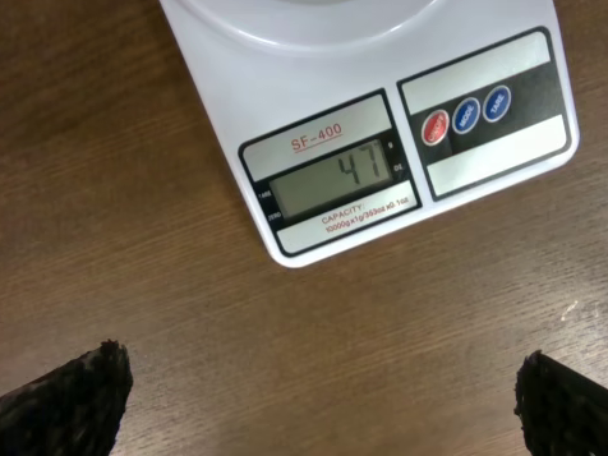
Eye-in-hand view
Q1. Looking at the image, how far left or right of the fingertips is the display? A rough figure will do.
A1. Right 8 millimetres

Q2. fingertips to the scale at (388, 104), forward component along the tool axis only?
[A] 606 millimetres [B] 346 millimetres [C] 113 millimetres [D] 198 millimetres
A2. C

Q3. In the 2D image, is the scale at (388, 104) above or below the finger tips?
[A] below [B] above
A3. B

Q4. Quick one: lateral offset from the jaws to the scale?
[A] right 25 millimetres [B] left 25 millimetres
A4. A

